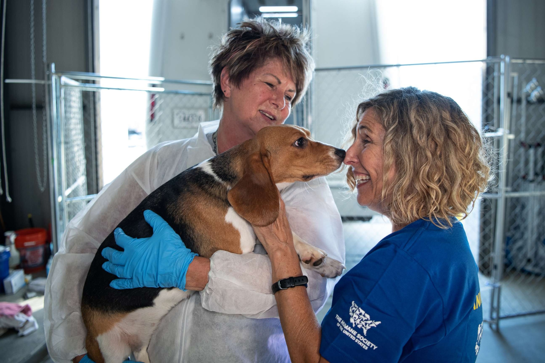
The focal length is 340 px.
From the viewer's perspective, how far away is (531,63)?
443 cm

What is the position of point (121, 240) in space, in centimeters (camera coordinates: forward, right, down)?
(149, -67, 26)

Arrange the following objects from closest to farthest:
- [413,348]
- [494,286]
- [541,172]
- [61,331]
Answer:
[413,348] → [61,331] → [494,286] → [541,172]

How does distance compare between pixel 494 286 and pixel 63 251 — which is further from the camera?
pixel 494 286

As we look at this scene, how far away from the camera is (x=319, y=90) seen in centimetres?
507

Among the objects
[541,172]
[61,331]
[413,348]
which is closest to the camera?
[413,348]

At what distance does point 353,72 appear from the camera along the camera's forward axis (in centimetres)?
498

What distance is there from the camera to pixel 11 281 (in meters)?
4.09

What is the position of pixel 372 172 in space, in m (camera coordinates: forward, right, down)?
(1.35, 0.40, -0.04)

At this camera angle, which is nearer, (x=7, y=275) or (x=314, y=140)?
(x=314, y=140)

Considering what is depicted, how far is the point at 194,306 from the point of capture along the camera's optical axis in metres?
1.44

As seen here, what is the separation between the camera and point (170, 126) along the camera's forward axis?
5.24 meters

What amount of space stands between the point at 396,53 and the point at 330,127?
144 cm

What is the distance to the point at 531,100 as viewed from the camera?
15.8 feet

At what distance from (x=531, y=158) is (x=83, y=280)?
218 inches

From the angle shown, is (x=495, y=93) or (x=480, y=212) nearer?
(x=495, y=93)

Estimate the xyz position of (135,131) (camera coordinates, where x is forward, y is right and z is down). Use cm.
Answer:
(507, -208, -76)

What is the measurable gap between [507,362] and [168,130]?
5035 millimetres

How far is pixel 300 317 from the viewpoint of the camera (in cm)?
119

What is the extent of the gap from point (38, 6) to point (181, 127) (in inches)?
108

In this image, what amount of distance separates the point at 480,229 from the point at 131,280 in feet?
17.1

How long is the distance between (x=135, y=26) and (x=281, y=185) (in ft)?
15.8

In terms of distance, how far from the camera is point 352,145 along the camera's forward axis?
151 centimetres
